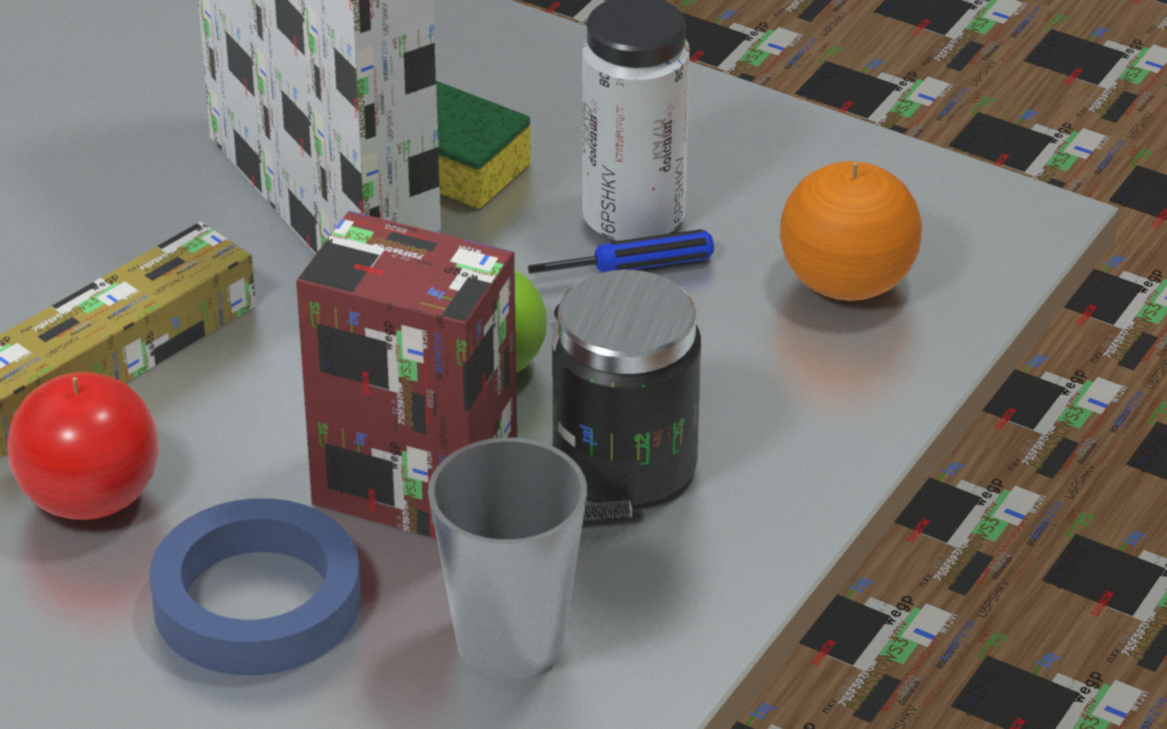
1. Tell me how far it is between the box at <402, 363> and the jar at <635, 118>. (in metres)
0.28 m
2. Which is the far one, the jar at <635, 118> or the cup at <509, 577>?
the jar
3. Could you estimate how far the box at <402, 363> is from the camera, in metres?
1.70 m
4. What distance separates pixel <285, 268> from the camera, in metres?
1.95 m
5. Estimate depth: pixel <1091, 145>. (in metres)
3.40 m
